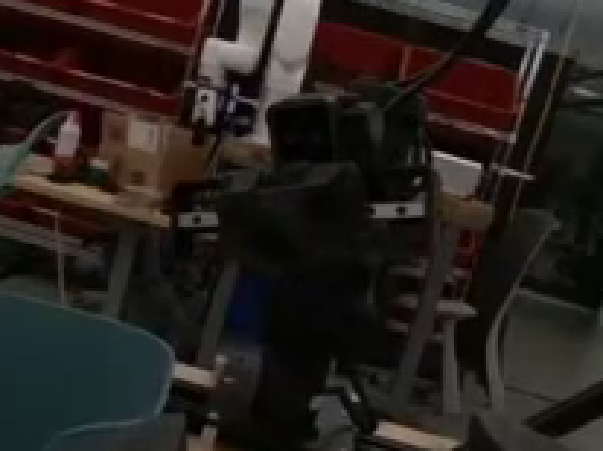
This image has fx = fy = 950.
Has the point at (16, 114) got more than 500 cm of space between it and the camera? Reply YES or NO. NO
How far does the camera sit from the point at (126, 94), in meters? About 3.834 m.
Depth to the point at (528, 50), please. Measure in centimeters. Around 504.2 cm.
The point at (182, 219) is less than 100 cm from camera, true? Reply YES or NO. YES
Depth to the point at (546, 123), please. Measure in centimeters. That's 504.2 cm.
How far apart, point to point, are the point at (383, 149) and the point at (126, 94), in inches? Around 130.1 in, point to point.
